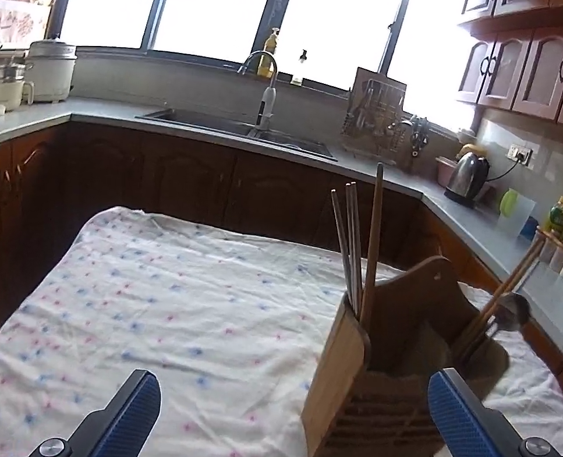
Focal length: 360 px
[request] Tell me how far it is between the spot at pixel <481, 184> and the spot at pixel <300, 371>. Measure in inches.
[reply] 50.1 in
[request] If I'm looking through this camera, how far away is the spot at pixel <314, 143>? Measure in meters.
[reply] 1.633 m
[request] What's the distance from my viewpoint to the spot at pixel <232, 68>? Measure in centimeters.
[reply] 171.8 cm
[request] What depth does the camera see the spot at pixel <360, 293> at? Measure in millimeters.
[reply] 257 mm
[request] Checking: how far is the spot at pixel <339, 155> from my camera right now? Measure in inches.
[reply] 60.0 in
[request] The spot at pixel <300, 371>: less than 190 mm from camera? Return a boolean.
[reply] false
